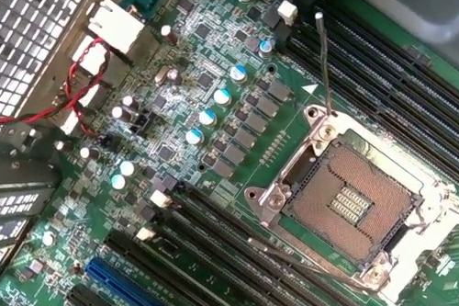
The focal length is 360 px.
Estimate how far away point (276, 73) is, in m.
0.199
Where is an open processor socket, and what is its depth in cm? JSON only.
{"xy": [354, 198], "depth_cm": 20.3}
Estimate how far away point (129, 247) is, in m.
0.205
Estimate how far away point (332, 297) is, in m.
0.204
